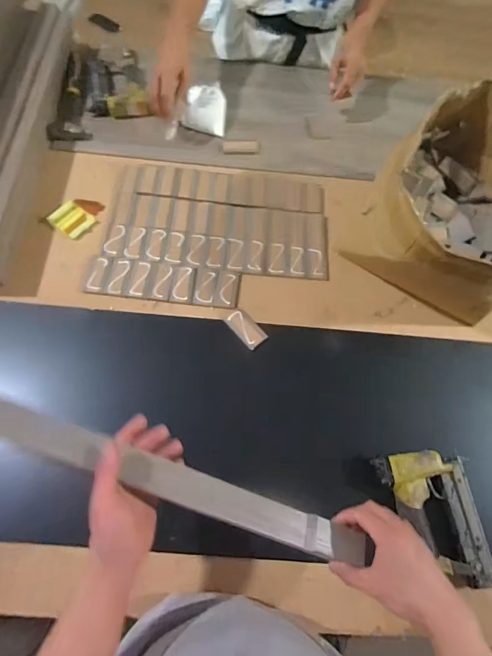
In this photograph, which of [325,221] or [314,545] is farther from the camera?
[325,221]

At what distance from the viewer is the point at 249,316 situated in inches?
27.19

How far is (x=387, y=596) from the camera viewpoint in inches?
16.34

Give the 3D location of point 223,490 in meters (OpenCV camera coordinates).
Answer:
(-0.028, 0.203, 0.465)

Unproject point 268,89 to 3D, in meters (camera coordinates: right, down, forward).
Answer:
(0.055, -0.591, 0.926)

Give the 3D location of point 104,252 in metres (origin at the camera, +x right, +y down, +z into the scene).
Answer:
(-0.273, -0.145, 0.719)

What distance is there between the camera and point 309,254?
74.6cm

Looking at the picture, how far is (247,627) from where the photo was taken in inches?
15.55

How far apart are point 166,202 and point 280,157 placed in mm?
288

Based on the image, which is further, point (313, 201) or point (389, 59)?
point (389, 59)

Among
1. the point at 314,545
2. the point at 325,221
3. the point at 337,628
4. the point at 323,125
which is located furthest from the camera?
the point at 323,125

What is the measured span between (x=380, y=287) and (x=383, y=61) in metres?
1.711

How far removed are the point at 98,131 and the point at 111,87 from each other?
0.131 metres

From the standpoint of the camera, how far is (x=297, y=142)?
0.871 m

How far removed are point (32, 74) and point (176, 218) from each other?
16.41 inches

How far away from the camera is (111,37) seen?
1.700 metres

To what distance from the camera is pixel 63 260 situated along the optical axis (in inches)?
28.02

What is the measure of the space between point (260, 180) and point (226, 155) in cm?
10.3

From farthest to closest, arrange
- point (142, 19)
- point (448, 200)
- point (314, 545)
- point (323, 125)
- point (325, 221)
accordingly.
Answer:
point (142, 19)
point (323, 125)
point (325, 221)
point (448, 200)
point (314, 545)

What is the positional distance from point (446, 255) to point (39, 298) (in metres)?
0.678

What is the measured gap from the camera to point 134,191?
78.4 cm

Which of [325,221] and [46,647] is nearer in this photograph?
[46,647]

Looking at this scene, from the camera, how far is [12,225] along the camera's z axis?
0.697 m
